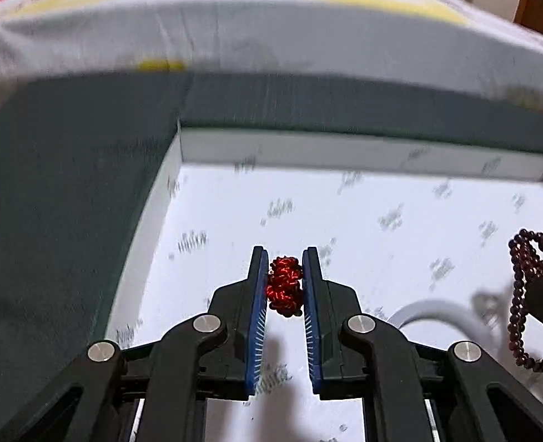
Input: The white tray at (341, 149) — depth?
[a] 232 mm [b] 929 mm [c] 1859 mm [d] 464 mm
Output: a
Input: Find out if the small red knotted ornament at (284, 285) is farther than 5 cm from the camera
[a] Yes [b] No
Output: a
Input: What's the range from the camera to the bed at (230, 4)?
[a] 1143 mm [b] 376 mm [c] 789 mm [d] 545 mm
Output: b
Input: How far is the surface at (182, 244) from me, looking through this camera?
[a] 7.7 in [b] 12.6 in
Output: a
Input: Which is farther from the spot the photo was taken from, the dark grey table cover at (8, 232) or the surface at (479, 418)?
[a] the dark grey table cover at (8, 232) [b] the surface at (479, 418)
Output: a
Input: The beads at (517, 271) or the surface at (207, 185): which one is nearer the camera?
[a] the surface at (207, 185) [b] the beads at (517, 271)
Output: b
